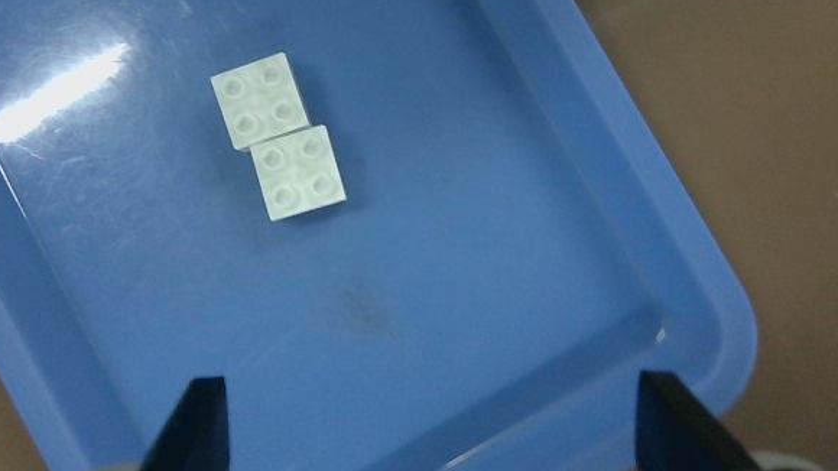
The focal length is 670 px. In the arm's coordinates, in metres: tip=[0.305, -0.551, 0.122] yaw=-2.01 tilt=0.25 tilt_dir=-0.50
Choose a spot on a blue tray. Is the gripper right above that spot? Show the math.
Blue tray: at (444, 331)
Where the gripper would land: (404, 323)
Offset right in the image ~ 0.016 m
Offset up in the image ~ -0.004 m
Image right, in the arm's axes = (cos(yaw), sin(yaw)) = (cos(-2.01), sin(-2.01)) = (-0.425, -0.905)
Image up, in the arm's axes = (-sin(yaw), cos(yaw)) = (0.905, -0.425)
Move = offset right * image right + offset up * image up = 0.016 * (-0.425, -0.905) + (-0.004) * (0.905, -0.425) = (-0.010, -0.013) m
Target = tip + move = (0.305, -0.551) + (-0.010, -0.013) = (0.295, -0.564) m
Distance to move = sqrt((-0.010)**2 + (-0.013)**2) = 0.016 m
Lined up (within 0.02 m)? 0.016 < 0.02, so yes
